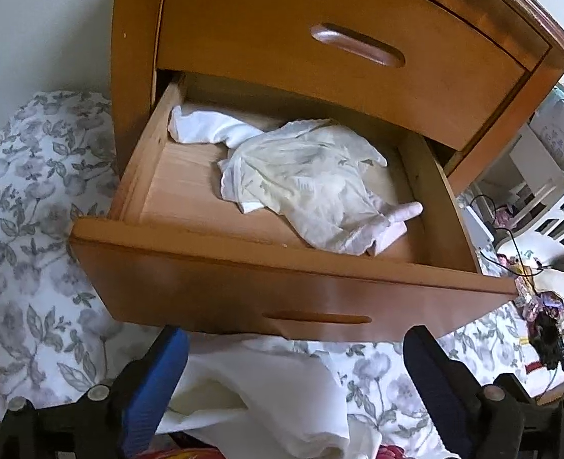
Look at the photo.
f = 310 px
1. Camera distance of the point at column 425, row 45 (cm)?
~24.3 centimeters
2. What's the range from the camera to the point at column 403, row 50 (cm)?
~25.1 centimeters
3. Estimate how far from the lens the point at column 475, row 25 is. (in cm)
~21.2 centimeters
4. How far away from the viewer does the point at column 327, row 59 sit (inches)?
~10.5 inches
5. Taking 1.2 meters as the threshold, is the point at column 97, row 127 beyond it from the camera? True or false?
False
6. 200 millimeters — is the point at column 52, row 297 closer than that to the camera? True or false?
False
